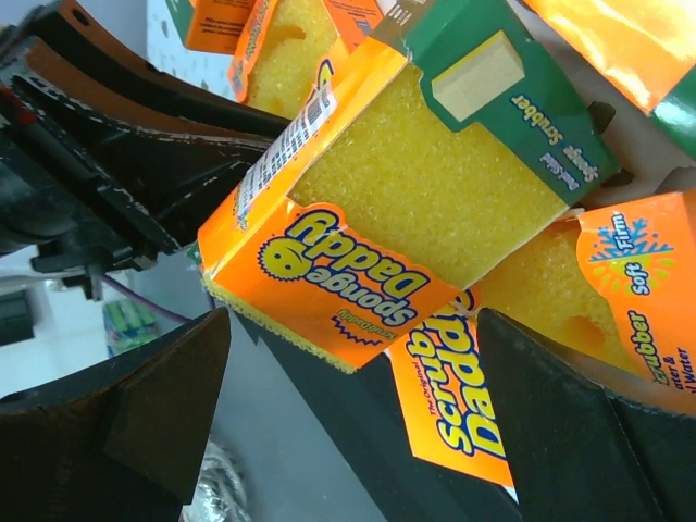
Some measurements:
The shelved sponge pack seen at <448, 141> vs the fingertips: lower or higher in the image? higher
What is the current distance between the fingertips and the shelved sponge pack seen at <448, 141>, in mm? 67
